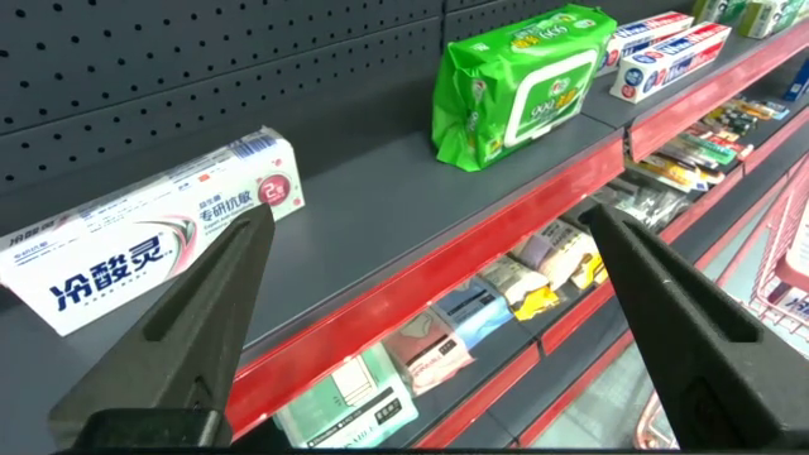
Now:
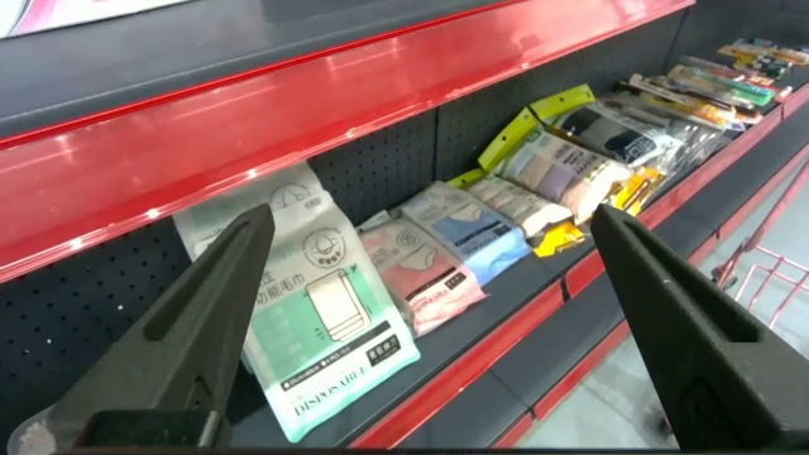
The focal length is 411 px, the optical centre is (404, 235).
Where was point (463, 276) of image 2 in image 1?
[454, 342]
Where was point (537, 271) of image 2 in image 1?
[518, 333]
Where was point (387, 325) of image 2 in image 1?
[391, 390]
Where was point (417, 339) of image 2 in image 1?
[416, 399]
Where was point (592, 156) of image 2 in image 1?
[566, 229]
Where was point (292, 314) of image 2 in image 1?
[316, 386]
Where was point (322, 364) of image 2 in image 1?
[339, 426]
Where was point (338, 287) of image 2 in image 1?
[352, 362]
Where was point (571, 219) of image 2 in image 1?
[548, 285]
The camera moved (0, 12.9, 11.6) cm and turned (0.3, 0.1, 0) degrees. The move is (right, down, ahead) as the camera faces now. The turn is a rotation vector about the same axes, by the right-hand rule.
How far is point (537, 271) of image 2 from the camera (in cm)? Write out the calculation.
Same point in image 1: (518, 333)
Lens distortion: small
Corrected for the turn = (518, 333) rotated by (-0.3, -0.1, 0) degrees = (517, 335)
Shift in y = 335 - 271 = 64 px
Pixels from centre = 335 - 235 = 100 px
Depth = (focal length * move down - pixels from centre * move ahead) / shift = (411 * 12.9 - 100 * 11.6) / 64 = (5301.9 - 1160) / 64 = 4141.9 / 64 = 64.7 cm
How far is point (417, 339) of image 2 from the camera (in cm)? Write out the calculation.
Same point in image 1: (416, 399)
Lens distortion: small
Corrected for the turn = (416, 399) rotated by (-0.3, -0.1, 0) degrees = (415, 401)
Shift in y = 401 - 339 = 62 px
Pixels from centre = 401 - 235 = 166 px
Depth = (focal length * move down - pixels from centre * move ahead) / shift = (411 * 12.9 - 166 * 11.6) / 62 = (5301.9 - 1925.6) / 62 = 3376.3 / 62 = 54.5 cm
